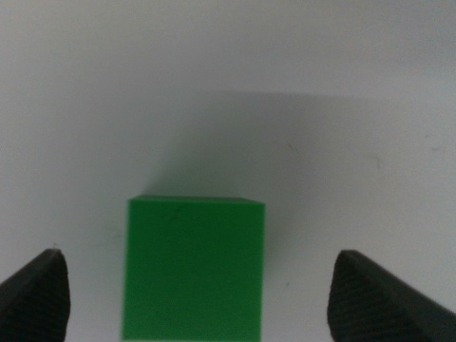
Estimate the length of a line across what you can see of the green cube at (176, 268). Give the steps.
Real span ≈ 5.0 cm
Opposite edges: (125, 267), (262, 272)
Span in the image = sqrt((262 - 125)^2 + (272 - 267)^2) = 137 px
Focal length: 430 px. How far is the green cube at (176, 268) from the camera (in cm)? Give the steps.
Distance = focal length * real span / span in the image = 430 * 5.0 / 137 = 15.7 cm
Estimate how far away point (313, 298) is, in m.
0.196
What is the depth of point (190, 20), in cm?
19.3
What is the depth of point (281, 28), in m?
0.200
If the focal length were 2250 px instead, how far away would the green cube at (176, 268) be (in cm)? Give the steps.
Distance = focal length * real span / span in the image = 2250 * 5.0 / 137 = 82.1 cm
